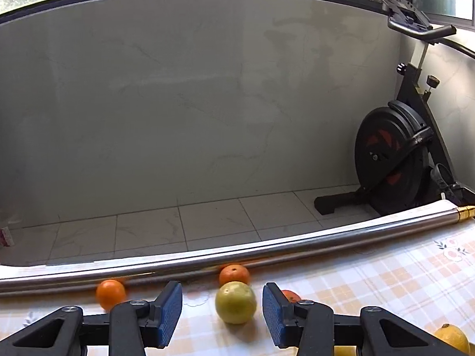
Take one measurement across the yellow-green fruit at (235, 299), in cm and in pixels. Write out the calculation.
Actual size ≈ 4.7 cm
Endpoints: (235, 281), (235, 324)
Size in pixels = 324 − 281 = 43 px
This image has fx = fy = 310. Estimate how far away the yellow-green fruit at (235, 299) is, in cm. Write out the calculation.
Depth = focal length × actual size / size in pixels = 310 × 4.7 / 43 = 33.9 cm
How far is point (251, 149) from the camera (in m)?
1.414
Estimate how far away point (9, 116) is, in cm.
105.7
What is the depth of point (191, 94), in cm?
121.8
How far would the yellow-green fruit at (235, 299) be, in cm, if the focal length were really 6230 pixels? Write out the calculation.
Depth = focal length × actual size / size in pixels = 6230 × 4.7 / 43 = 681.0 cm
